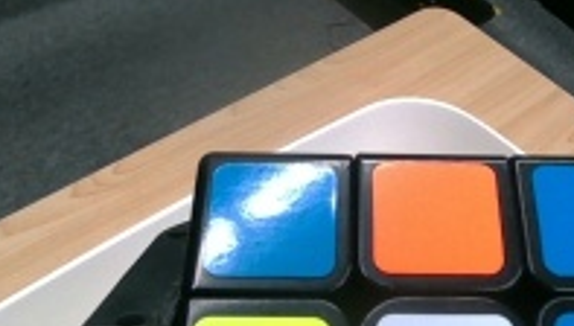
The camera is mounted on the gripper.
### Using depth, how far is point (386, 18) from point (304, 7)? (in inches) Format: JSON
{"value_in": 8.1}

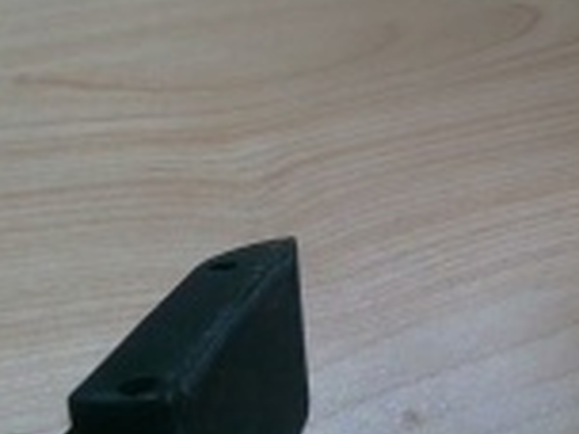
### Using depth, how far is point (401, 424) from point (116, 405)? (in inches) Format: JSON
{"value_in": 4.1}

